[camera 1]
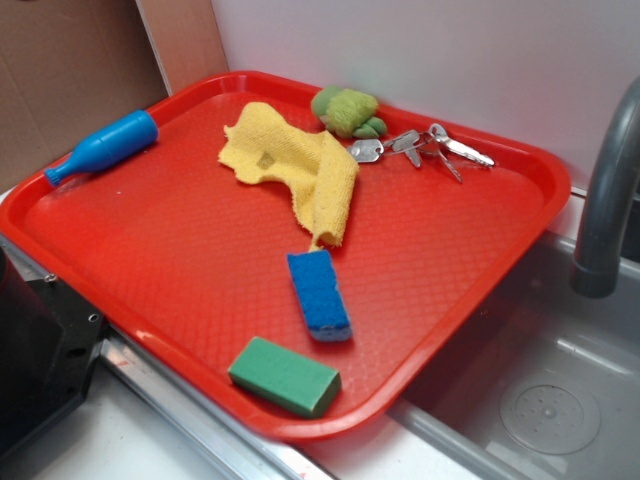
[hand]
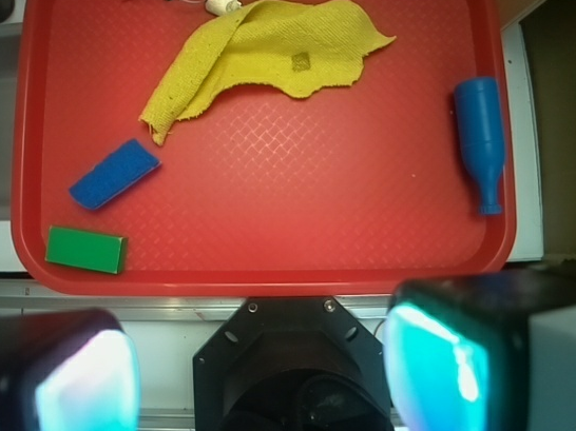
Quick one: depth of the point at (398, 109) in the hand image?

Depth: 32.8 cm.

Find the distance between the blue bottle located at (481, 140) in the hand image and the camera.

Its depth is about 30.4 cm.

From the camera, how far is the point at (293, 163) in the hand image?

Roughly 31.8 cm from the viewpoint.

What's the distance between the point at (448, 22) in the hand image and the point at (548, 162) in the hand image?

About 16.8 cm apart.

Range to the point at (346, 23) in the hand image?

About 30.7 cm.

